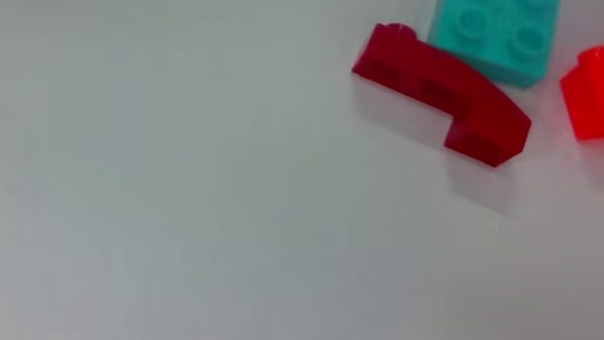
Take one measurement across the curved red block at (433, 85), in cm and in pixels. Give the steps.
True size ≈ 4.7 cm
Edges: (370, 35), (517, 153)
Size in the image = √((517 − 370)² + (153 − 35)²) = 189 px
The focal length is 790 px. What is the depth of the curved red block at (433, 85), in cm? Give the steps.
Depth = focal length × true size ÷ size in the image = 790 × 4.7 ÷ 189 = 19.6 cm
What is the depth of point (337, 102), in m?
0.218
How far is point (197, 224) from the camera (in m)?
0.203
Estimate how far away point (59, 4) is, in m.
0.219
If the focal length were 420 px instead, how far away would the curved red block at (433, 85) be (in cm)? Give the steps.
Depth = focal length × true size ÷ size in the image = 420 × 4.7 ÷ 189 = 10.4 cm
